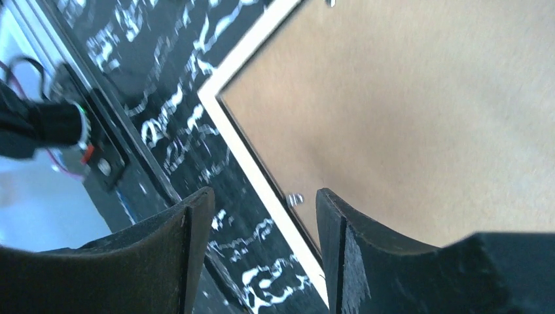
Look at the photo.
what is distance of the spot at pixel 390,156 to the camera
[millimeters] 201
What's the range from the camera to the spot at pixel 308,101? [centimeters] 22.0
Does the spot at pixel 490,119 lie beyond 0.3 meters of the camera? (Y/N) N
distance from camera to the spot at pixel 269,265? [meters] 0.270
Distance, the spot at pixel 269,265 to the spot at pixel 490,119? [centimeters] 21.1
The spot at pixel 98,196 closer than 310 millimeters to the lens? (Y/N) N
